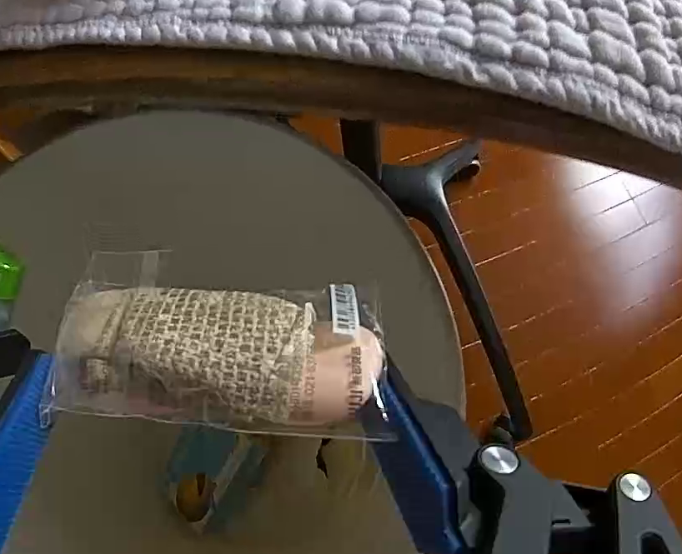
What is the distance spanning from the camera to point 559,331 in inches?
44.41

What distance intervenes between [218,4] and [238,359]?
120 millimetres

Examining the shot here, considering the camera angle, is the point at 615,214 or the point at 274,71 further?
the point at 615,214

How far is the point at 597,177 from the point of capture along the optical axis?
1264 mm

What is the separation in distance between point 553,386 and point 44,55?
1.151m

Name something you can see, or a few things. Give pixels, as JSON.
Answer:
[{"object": "beige mesh-wrapped roll", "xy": [213, 355]}]

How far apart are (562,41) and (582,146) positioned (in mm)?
31

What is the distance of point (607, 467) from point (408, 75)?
1.168m

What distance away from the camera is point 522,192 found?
126.1 centimetres

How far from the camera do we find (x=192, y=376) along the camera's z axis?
94 millimetres

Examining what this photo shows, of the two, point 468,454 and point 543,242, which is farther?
point 543,242

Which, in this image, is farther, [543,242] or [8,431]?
[543,242]

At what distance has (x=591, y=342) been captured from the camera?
1115mm

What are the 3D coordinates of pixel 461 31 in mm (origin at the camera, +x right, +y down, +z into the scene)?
(38, -69, 135)

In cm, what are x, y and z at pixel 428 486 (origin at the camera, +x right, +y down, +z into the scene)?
(1.7, 3.6, 8.4)

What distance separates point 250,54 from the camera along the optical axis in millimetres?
145

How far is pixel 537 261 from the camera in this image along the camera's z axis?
1194 millimetres

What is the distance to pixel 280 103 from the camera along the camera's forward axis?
14.9 centimetres
